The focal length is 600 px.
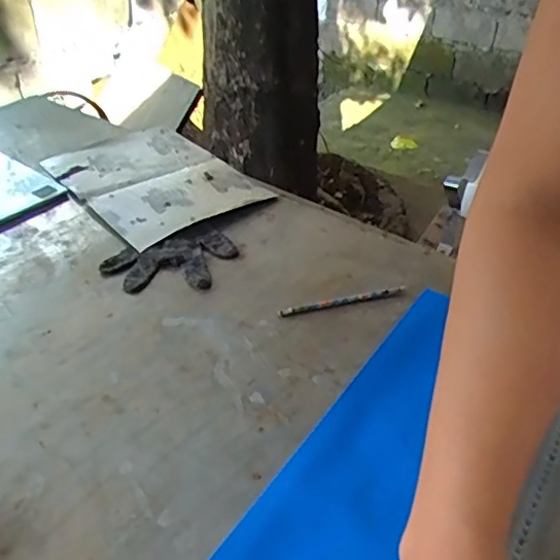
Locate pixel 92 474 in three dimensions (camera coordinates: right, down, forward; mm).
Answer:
(-170, 176, 542)

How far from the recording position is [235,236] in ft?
2.739

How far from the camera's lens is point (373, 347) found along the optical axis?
2.229 ft

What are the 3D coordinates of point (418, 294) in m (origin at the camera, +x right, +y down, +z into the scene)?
(0.174, 0.019, 0.750)

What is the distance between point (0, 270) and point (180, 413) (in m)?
0.344

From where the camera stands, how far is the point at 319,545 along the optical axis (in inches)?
19.24

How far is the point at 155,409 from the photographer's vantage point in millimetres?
604

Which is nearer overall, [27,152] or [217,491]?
[217,491]

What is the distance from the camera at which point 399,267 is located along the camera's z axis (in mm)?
793

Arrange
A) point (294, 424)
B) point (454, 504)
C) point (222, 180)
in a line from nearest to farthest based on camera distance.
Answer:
1. point (454, 504)
2. point (294, 424)
3. point (222, 180)

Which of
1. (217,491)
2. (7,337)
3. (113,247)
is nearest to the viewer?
(217,491)

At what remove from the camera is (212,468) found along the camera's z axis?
0.549 metres

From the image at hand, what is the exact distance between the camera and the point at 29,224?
0.847 metres

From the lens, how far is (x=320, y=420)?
1.944ft

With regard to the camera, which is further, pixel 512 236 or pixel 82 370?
pixel 82 370

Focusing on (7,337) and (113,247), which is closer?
(7,337)

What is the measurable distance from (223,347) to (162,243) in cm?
20.1

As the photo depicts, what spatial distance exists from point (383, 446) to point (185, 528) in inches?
7.61

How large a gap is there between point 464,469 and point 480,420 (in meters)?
0.029

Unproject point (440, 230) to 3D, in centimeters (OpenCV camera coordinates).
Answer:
(30.2, -9.4, 112.7)

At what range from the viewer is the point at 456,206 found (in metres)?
1.054

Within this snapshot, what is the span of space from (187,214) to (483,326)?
0.561m

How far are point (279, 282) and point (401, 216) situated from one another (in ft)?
4.713
